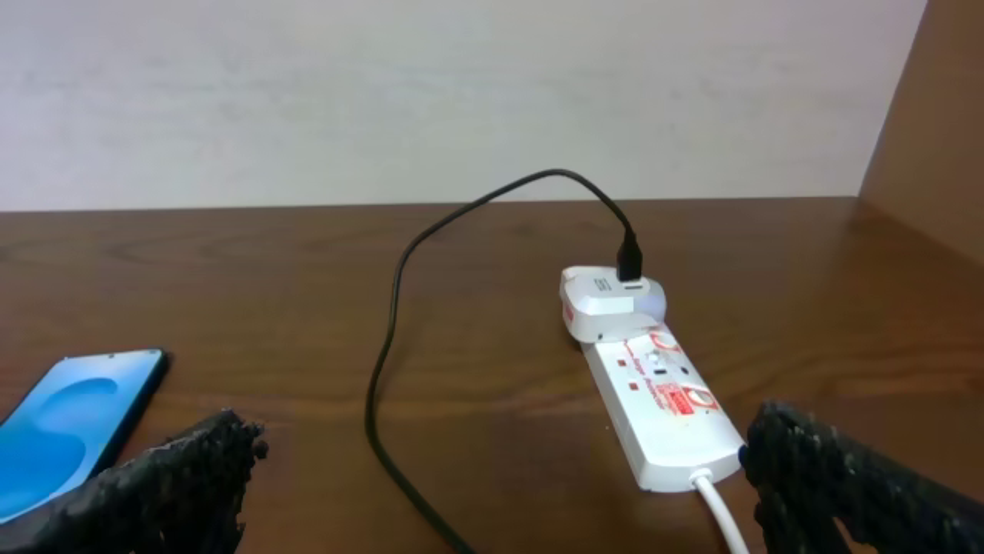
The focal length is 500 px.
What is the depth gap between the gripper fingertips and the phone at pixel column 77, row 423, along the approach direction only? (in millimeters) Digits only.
161

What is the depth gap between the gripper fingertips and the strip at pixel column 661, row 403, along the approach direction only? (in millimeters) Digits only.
172

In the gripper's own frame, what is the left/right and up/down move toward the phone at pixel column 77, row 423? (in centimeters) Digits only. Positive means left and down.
(+24.8, +13.4)

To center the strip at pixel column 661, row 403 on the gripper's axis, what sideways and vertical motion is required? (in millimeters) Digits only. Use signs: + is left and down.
(-105, +125)

